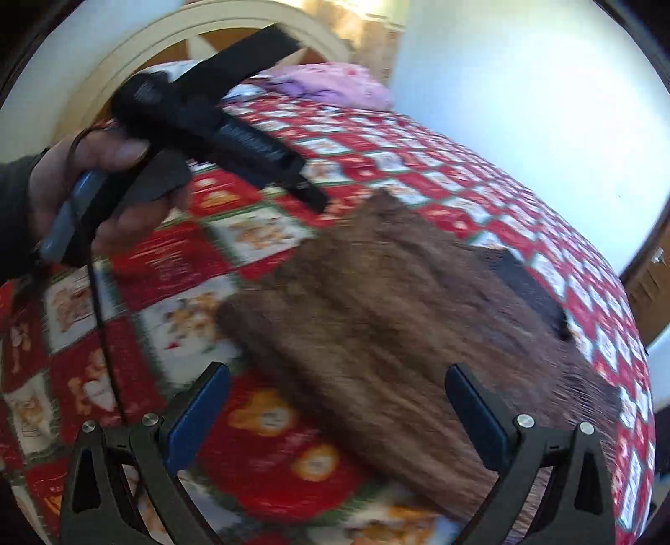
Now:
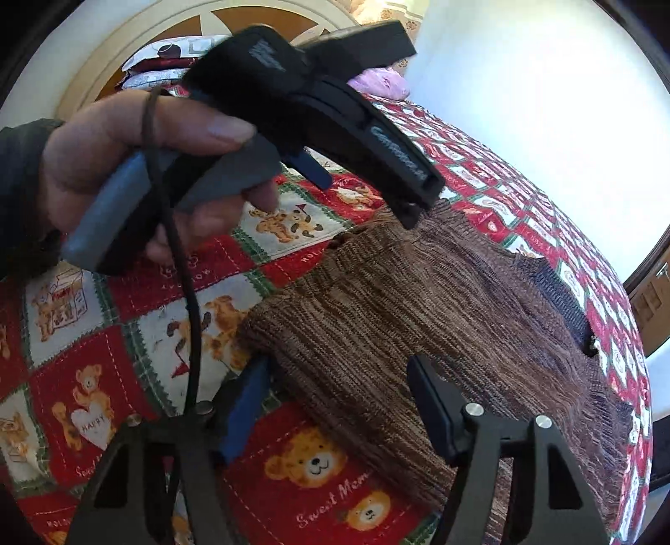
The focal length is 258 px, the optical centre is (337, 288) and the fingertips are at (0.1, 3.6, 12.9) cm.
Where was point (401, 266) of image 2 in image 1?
[349, 261]
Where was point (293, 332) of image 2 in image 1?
[257, 315]
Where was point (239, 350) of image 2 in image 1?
[218, 329]
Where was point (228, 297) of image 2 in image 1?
[211, 292]
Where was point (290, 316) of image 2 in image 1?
[253, 304]
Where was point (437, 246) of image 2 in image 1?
[389, 244]
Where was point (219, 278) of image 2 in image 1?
[205, 278]
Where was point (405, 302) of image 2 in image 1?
[351, 290]
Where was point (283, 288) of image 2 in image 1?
[252, 283]
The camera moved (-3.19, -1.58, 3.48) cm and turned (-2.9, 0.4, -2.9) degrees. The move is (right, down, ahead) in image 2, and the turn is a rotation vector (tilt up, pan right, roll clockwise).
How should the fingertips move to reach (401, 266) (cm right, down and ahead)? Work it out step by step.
Same point in image 1: (349, 261)
Lens distortion: small
With the camera's turn undone = (349, 261) rotated by (2.9, -0.4, 2.9) degrees = (349, 248)
Shift in x = 349 - 401 = -52 px
Pixels from centre = 349 - 337 = 12 px
Depth = (focal length · move right - pixels from centre · move ahead) / shift = (258 · (-3.19) - 12 · 3.48) / (-52) = (-823.02 - 41.76) / (-52) = -864.78 / (-52) = 16.6 cm
Right of the camera = (x - centre x) · depth / focal length = (401 - 337) · 16.6 / 258 = 4.1 cm
Down from the camera = (y - centre y) · depth / focal length = (266 - 288) · 16.6 / 258 = -1.4 cm
From the fingertips = (right, down, depth) - fingertips = (4.1, -1.4, 16.6) - (0.1, 3.6, 12.9) = (4.0, -5.0, 3.7) cm
Between the fingers? no
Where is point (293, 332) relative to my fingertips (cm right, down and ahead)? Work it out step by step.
Same point in image 1: (257, 315)
Lens distortion: small
With the camera's turn undone = (257, 315) rotated by (2.9, -0.4, 2.9) degrees = (254, 298)
Shift in x = 254 - 293 = -39 px
Pixels from centre = 254 - 337 = -83 px
Depth = (focal length · move right - pixels from centre · move ahead) / shift = (258 · (-3.19) - (-83) · 3.48) / (-39) = (-823.02 - (-288.84)) / (-39) = -534.18 / (-39) = 13.7 cm
Right of the camera = (x - centre x) · depth / focal length = (293 - 337) · 13.7 / 258 = -2.3 cm
Down from the camera = (y - centre y) · depth / focal length = (332 - 288) · 13.7 / 258 = 2.3 cm
From the fingertips = (right, down, depth) - fingertips = (-2.3, 2.3, 13.7) - (0.1, 3.6, 12.9) = (-2.4, -1.3, 0.8) cm
Between the fingers? maybe
